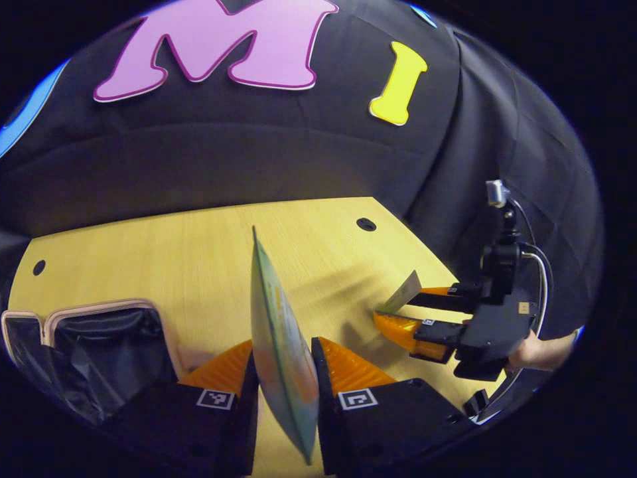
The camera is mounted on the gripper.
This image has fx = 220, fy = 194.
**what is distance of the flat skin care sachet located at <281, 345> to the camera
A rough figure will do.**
The camera is 3 in from the flat skin care sachet located at <281, 345>.

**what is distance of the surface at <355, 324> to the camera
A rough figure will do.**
The camera is 13 in from the surface at <355, 324>.

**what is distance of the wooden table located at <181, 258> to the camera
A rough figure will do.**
The camera is 13 in from the wooden table located at <181, 258>.

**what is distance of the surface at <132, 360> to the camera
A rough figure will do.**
The camera is 6 in from the surface at <132, 360>.

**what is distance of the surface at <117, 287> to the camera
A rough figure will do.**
The camera is 9 in from the surface at <117, 287>.

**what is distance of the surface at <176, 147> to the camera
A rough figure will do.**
The camera is 11 in from the surface at <176, 147>.

